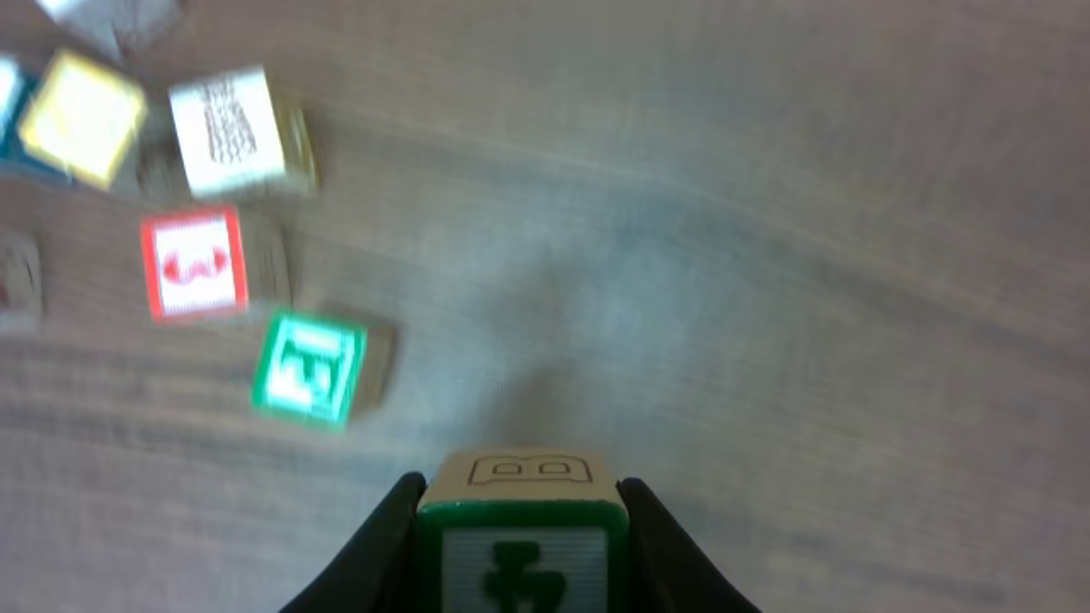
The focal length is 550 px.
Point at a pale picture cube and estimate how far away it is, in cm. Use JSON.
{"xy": [324, 365], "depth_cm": 16.2}
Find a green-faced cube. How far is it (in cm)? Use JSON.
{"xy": [520, 511], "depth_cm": 7.8}
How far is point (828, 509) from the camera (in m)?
0.189
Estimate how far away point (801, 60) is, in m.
0.199
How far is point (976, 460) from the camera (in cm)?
19.0
